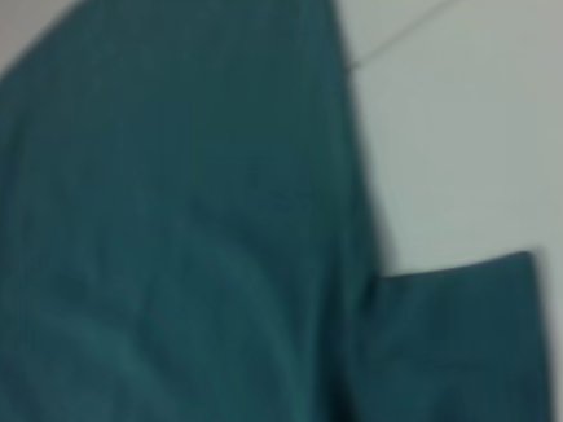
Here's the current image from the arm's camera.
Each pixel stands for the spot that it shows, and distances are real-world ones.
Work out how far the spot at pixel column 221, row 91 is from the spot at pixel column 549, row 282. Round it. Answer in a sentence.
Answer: As the crow flies, the spot at pixel column 221, row 91 to the spot at pixel column 549, row 282 is 0.29 m.
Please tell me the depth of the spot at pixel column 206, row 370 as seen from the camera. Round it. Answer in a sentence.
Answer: In camera coordinates, the spot at pixel column 206, row 370 has a depth of 0.43 m.
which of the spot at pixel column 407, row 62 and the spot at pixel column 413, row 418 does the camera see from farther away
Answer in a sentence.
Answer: Of the spot at pixel column 407, row 62 and the spot at pixel column 413, row 418, the one farther from the camera is the spot at pixel column 407, row 62.
